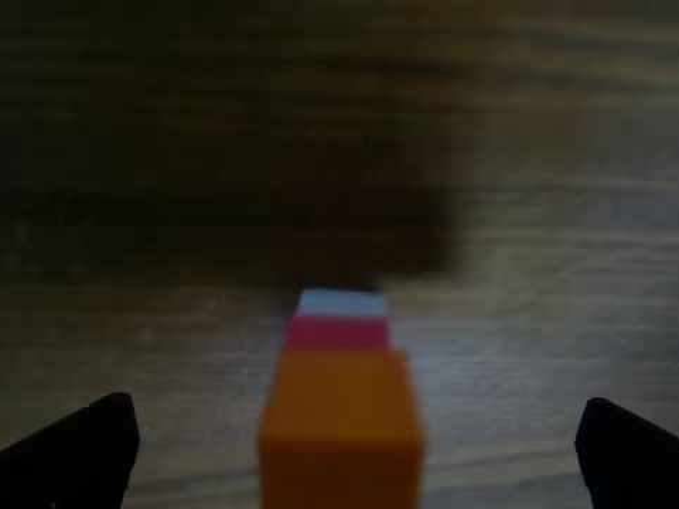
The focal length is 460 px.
Question: What's the distance from my viewpoint to the point at (38, 266)?
[A] 0.144 m [B] 0.308 m
Answer: A

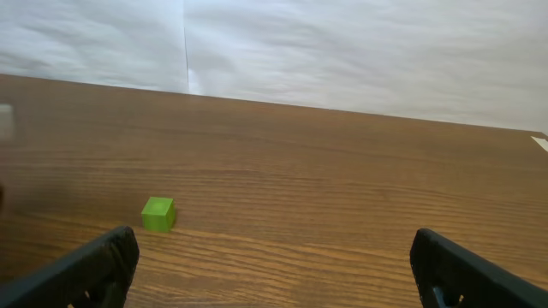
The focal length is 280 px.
Question: What's the distance from my viewpoint to the point at (527, 45)?
[A] 0.086 m [B] 0.288 m [C] 0.158 m [D] 0.526 m
Answer: D

